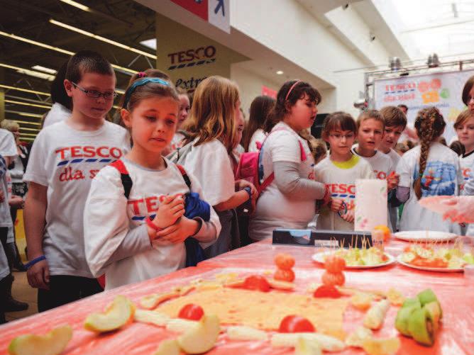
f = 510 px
Q: How far are the boy wearing glasses seen at (70, 183) and the fruit arrangement on table seen at (439, 256) from each other? [metres]
A: 1.1
